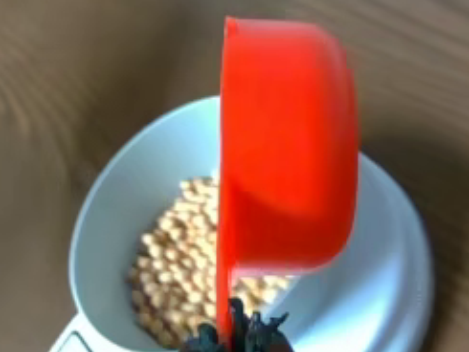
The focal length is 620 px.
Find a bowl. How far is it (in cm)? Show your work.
Location: (171, 155)
Opposite edges: (111, 341), (165, 116)
Apparent span = sqrt((165 - 111)**2 + (341 - 116)**2) = 231 px
Actual span ~ 10.5 cm
Distance from the camera = focal length * actual span / apparent span = 620 * 10.5 / 231 = 28.2 cm
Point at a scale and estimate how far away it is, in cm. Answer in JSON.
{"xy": [358, 310], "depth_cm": 24.5}
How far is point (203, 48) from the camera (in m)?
0.46
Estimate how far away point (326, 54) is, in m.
0.14
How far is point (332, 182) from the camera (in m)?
0.13
